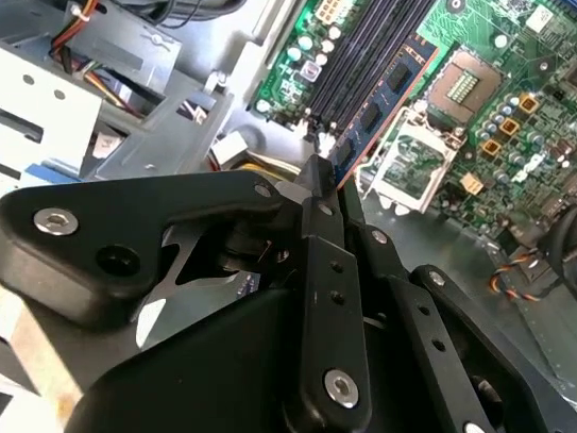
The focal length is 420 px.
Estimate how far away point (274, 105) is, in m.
0.29
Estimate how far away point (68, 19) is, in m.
0.22
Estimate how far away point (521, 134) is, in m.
0.30
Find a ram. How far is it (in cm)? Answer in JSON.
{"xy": [383, 99], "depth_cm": 13.3}
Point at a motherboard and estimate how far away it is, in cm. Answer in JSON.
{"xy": [481, 5], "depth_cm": 25.9}
